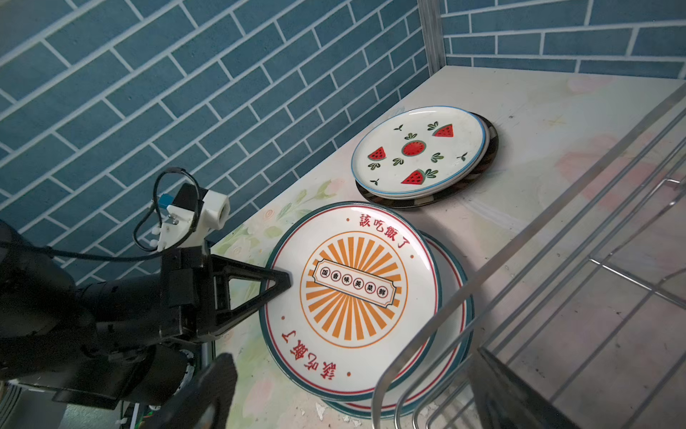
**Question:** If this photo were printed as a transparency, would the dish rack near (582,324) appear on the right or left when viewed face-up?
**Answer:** Right.

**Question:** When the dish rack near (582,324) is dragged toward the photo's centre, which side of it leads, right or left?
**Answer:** Left.

